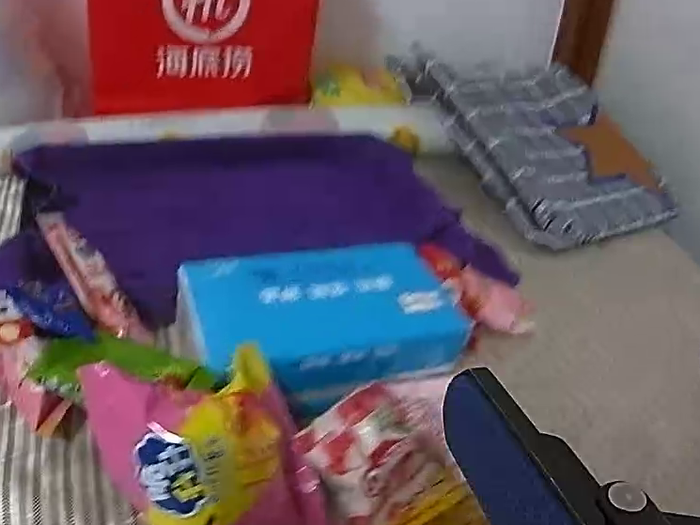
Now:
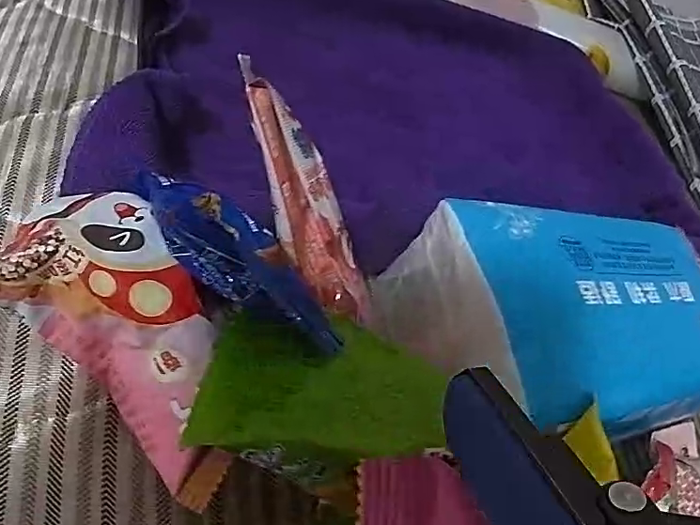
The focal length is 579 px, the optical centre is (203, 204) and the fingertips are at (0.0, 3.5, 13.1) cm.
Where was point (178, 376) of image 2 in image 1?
[28, 369]
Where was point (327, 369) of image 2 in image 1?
[84, 349]
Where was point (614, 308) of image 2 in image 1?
[291, 304]
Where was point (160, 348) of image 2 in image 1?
[20, 359]
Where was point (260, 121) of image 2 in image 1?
[57, 242]
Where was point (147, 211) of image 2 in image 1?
[8, 297]
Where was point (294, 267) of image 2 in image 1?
[83, 312]
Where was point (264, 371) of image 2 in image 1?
[58, 355]
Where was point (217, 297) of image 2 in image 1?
[37, 325]
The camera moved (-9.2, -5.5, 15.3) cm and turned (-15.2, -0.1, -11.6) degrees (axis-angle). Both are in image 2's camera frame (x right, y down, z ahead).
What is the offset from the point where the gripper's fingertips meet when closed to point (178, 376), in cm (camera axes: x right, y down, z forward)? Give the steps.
Same point in image 1: (28, 369)
Lens distortion: large, but it mostly cancels out here
Without the rotation = (28, 369) rotated by (15.2, 0.1, 11.6) degrees = (21, 175)
Parallax in y = 175 − 376 = -201 px
Pixels from centre = 175 − 204 = -29 px
Depth = (focal length × move down − pixels from centre × move ahead) / parallax = (579 × (-5.5) − (-29) × 15.3) / (-201) = (-3184.5 − (-443.7)) / (-201) = -2740.8 / (-201) = 13.6 cm
Right of the camera ≈ -0.6 cm
Down from the camera ≈ 4.2 cm
From the fingertips = (right, down, depth) − fingertips = (-0.6, 4.2, 13.6) − (0.0, 3.5, 13.1) = (-0.6, 0.7, 0.5) cm
Is that point where the fingertips would close? yes
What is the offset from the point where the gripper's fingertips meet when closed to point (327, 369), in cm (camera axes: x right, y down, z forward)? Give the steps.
Same point in image 1: (84, 349)
Lens distortion: small
Without the rotation = (84, 349) rotated by (15.2, 0.1, 11.6) degrees = (77, 168)
Parallax in x = 77 − 327 = -250 px
Pixels from centre = 77 − 203 = -126 px
Depth = (focal length × move right − pixels from centre × move ahead) / parallax = (579 × (-9.2) − (-126) × 15.3) / (-250) = (-5326.8 − (-1927.8)) / (-250) = -3399 / (-250) = 13.6 cm
Right of the camera ≈ 3.1 cm
Down from the camera ≈ 4.1 cm
From the fingertips = (right, down, depth) − fingertips = (3.1, 4.1, 13.6) − (0.0, 3.5, 13.1) = (3.1, 0.6, 0.5) cm
Is that point where the fingertips would close? maybe
